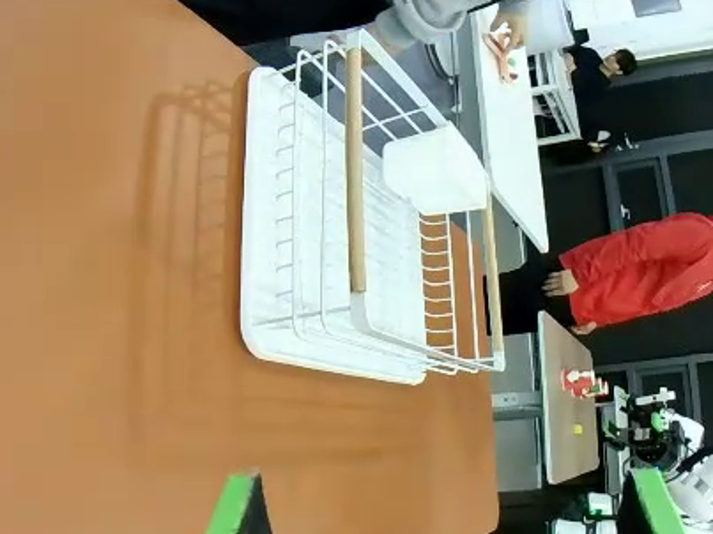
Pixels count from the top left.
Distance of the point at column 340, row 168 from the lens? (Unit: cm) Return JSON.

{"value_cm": 81.5}

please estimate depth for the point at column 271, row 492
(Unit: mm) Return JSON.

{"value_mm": 573}

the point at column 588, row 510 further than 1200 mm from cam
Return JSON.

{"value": true}

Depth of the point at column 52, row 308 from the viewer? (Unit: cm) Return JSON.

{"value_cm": 40.5}

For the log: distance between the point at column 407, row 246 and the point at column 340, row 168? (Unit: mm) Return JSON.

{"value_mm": 199}

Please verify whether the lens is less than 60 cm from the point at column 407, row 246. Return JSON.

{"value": false}

